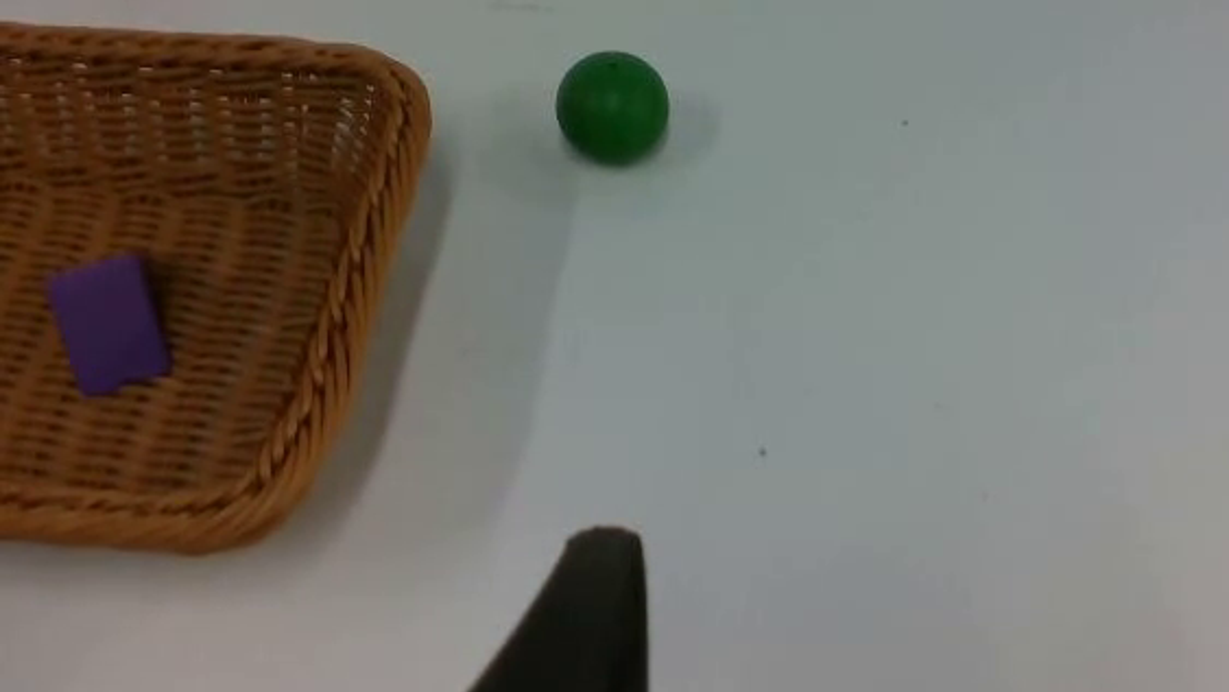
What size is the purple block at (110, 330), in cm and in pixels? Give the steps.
True size ≈ 4.2 cm
Edge pixels: (90, 265), (127, 382)
Apparent size = √((127 - 90)² + (382 - 265)²) = 123 px
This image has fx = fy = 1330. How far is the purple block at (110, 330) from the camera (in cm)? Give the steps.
Depth = focal length × true size / apparent size = 1330 × 4.2 / 123 = 45.4 cm
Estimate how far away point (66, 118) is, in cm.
51.2
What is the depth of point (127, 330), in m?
0.462
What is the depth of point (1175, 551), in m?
0.425
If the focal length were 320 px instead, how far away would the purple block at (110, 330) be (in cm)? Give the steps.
Depth = focal length × true size / apparent size = 320 × 4.2 / 123 = 10.9 cm
